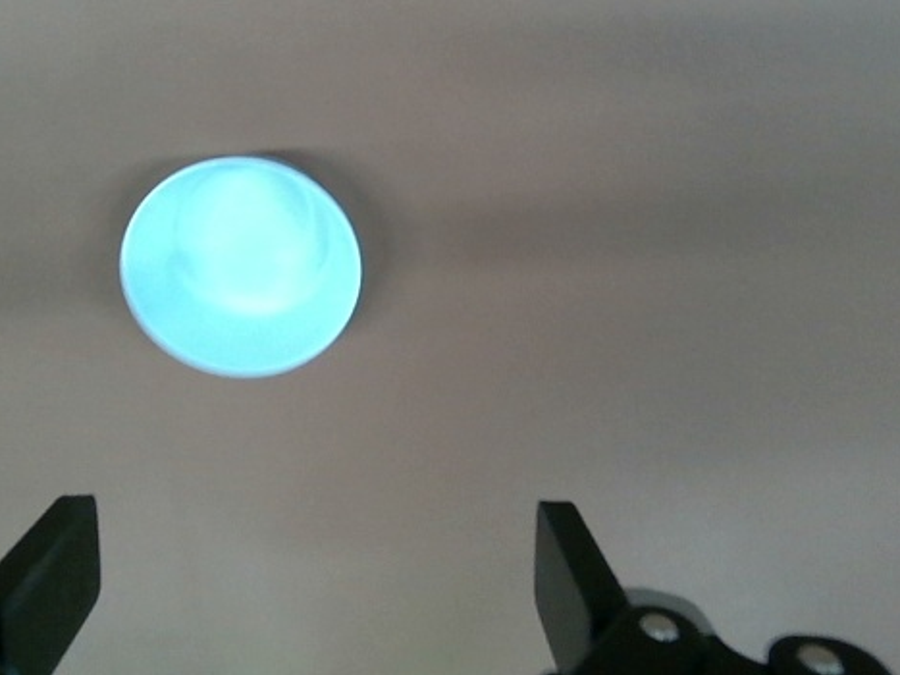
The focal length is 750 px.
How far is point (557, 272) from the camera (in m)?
0.435
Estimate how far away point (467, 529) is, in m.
0.506
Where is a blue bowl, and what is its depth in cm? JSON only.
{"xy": [241, 267], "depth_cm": 42.3}
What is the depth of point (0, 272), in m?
0.420
